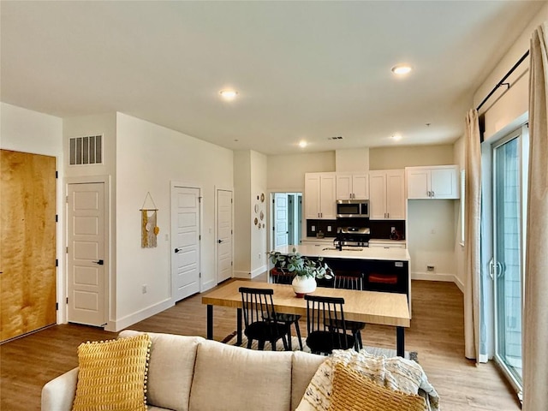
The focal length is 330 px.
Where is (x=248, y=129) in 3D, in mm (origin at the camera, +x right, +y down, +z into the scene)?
(-426, -1279, 5547)

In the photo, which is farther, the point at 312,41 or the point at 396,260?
the point at 396,260

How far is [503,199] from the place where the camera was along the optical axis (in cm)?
336

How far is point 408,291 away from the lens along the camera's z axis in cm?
460

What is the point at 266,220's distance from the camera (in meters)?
8.37

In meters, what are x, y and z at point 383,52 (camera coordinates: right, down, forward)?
(0.93, -1.30, 2.79)

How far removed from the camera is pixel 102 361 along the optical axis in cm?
201

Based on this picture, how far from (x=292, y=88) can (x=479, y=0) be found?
1895 mm

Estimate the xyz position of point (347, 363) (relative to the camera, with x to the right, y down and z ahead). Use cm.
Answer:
(39, 85, 177)

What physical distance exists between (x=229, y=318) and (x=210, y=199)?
8.56 feet

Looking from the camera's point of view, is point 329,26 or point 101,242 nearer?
point 329,26

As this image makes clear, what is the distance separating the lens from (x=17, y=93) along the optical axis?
3.69 metres

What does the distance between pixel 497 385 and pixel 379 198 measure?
450 centimetres

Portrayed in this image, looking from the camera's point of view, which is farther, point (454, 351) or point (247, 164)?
point (247, 164)

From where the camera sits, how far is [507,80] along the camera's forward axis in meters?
2.71

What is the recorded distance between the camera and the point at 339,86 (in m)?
3.58

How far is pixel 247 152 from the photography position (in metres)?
7.48

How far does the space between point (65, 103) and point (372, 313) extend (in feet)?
13.9

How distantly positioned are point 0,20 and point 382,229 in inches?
272

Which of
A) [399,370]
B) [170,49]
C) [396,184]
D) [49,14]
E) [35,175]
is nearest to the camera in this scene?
[399,370]

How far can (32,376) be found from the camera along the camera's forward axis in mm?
3264

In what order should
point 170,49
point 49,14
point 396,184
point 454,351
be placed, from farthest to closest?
point 396,184, point 454,351, point 170,49, point 49,14

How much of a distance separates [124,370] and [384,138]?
5848 millimetres
